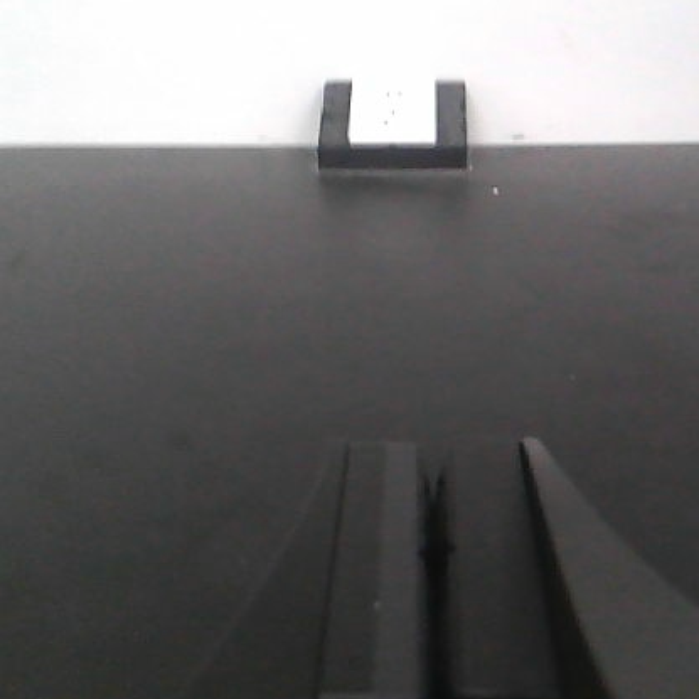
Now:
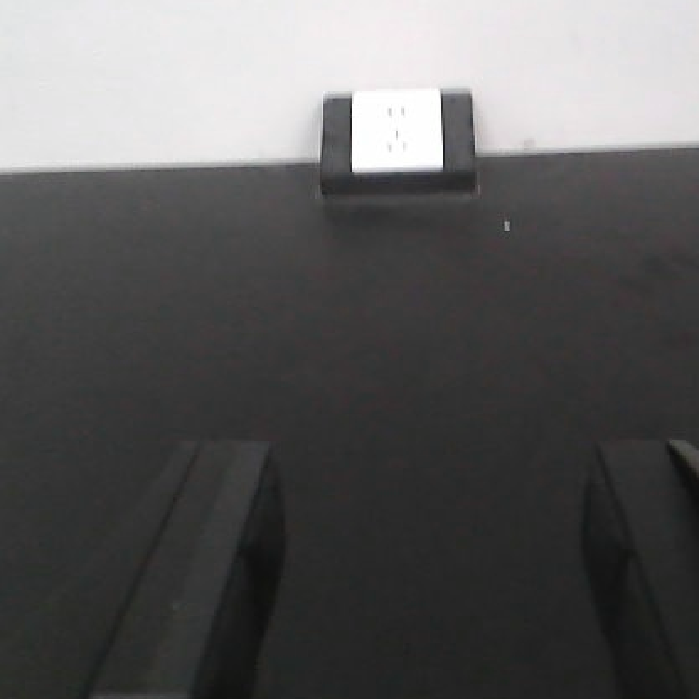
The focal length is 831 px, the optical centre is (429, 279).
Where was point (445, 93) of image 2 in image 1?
[440, 82]
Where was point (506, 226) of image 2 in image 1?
[495, 191]
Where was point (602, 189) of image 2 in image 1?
[587, 170]
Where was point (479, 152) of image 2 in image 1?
[471, 140]
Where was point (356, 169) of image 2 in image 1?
[352, 141]
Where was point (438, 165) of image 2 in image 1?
[431, 142]
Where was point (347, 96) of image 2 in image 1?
[346, 82]
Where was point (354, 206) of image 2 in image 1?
[349, 177]
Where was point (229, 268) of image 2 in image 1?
[226, 214]
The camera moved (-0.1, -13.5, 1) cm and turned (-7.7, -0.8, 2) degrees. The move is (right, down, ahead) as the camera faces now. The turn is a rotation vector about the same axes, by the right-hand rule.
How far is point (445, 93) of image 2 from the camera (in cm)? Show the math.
In image 1: (440, 82)
Lens distortion: small
With the camera's turn undone = (440, 82) rotated by (7.7, 0.8, -2) degrees = (443, -41)
Disparity in y = -41 - 93 = -134 px
Pixels from centre = -41 - 279 = -320 px
Depth = (focal length × move down - pixels from centre × move ahead) / disparity = (831 × (-13.5) - (-320) × 1) / (-134) = (-11218.5 - (-320)) / (-134) = -10898.5 / (-134) = 81.3 cm
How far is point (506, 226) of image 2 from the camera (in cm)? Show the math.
In image 1: (495, 191)
Lens distortion: small
With the camera's turn undone = (495, 191) rotated by (7.7, 0.8, -2) degrees = (503, 73)
Disparity in y = 73 - 226 = -153 px
Pixels from centre = 73 - 279 = -206 px
Depth = (focal length × move down - pixels from centre × move ahead) / disparity = (831 × (-13.5) - (-206) × 1) / (-153) = (-11218.5 - (-206)) / (-153) = -11012.5 / (-153) = 72.0 cm
